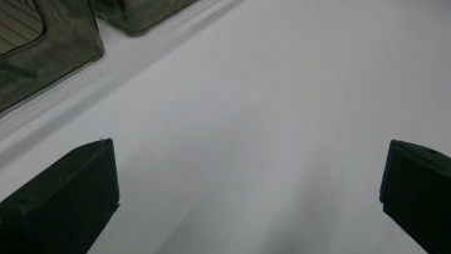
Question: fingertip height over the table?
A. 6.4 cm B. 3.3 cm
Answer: B.

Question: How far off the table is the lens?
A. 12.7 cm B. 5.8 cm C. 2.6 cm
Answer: A.

